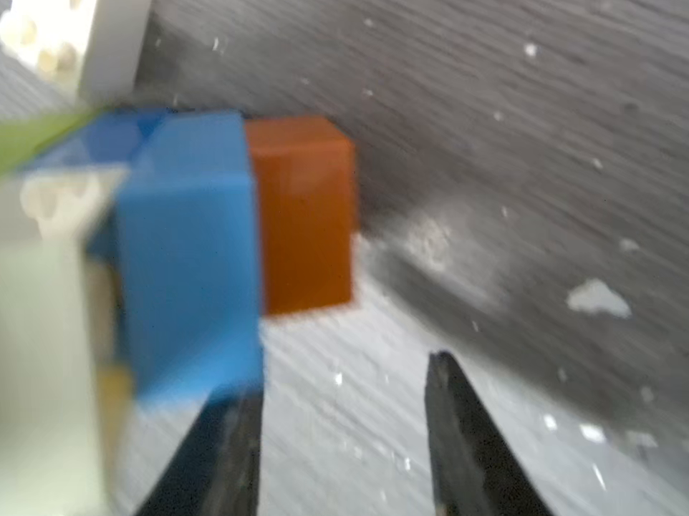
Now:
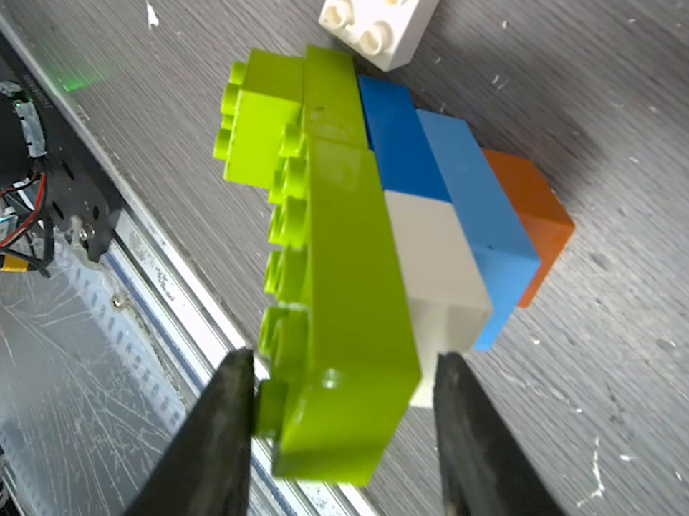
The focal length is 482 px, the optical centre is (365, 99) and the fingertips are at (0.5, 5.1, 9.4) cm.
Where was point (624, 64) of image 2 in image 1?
out of view
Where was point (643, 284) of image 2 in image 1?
[421, 254]
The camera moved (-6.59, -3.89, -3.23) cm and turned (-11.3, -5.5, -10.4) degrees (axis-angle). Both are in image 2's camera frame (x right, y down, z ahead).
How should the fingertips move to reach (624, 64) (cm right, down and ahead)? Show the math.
Same point in image 1: out of view, so can't triangulate
Depth by eye ~ 13.8 cm
Right of the camera = (x - centre x) * depth / focal length = (624 - 365) * 13.8 / 482 = 7.4 cm
Down from the camera = (y - centre y) * depth / focal length = (64 - 99) * 13.8 / 482 = -1.0 cm
Offset = (right, down, depth) - fingertips = (7.4, -1.0, 13.8) - (0.5, 5.1, 9.4) = (6.9, -6.1, 4.4) cm
If I closed now, would that point be between the fingertips? no
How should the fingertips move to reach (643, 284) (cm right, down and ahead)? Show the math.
Same point in image 1: (421, 254)
Lens distortion: small
Corrected for the turn = (421, 254) rotated by (11.3, 5.5, 10.4) degrees = (445, 167)
Disparity in x = 445 - 643 = -198 px
Pixels from centre = 445 - 365 = 80 px
Depth = (focal length * move right - pixels from centre * move ahead) / disparity = (482 * (-6.59) - 80 * (-3.23)) / (-198) = (-3176.38 - (-258.4)) / (-198) = -2917.98 / (-198) = 14.7 cm
Right of the camera ~ 8.5 cm
Down from the camera ~ 5.3 cm
Offset = (right, down, depth) - fingertips = (8.5, 5.3, 14.7) - (0.5, 5.1, 9.4) = (8.0, 0.2, 5.3) cm
If I closed now, would that point be between the fingertips? no
